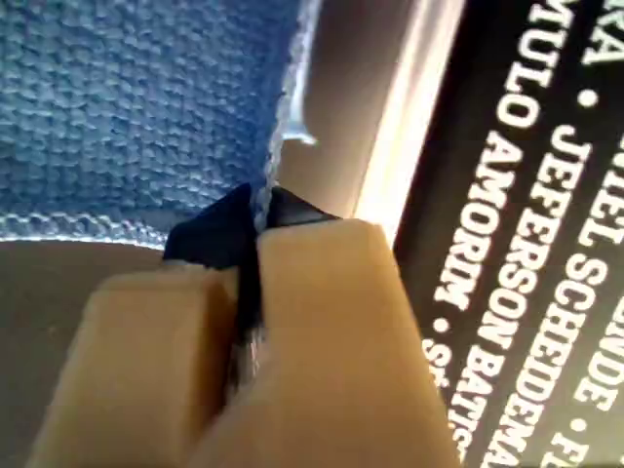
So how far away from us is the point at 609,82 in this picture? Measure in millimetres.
342 mm.
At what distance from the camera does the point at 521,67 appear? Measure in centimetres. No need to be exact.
36 cm.
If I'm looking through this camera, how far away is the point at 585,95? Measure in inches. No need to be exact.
14 in.
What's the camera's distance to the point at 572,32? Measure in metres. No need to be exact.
0.34 m.
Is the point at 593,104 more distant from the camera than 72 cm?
No.
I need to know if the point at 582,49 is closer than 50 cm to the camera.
Yes.
